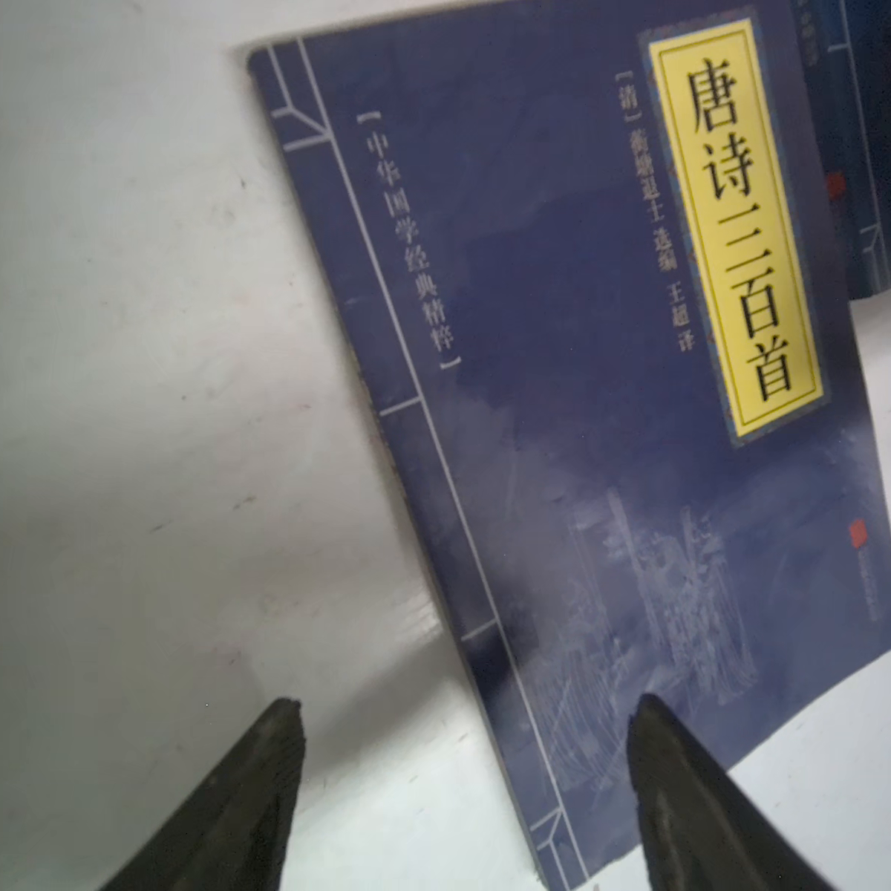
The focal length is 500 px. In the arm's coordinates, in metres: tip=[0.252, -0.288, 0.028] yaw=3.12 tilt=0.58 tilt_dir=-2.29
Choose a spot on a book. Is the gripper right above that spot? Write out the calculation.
Book: pixel (598, 431)
Spot straight below the gripper: (432, 662)
Offset right in the image ≈ 0.043 m
Offset up in the image ≈ 0.051 m
Image right, in the arm's axes = (cos(yaw), sin(yaw)) = (cos(3.12), sin(3.12)) = (-1.000, 0.022)
Image up, in the arm's axes = (-sin(yaw), cos(yaw)) = (-0.022, -1.000)
Move = offset right · image right + offset up · image up = 0.043 · (-1.000, 0.022) + 0.051 · (-0.022, -1.000) = (-0.044, -0.050) m
Target = tip + move = (0.252, -0.288) + (-0.044, -0.050) = (0.208, -0.338) m
Distance to move = √((-0.044)² + (-0.050)²) = 0.067 m
Lined up (within 0.02 m)? 0.067 ≥ 0.02, so no
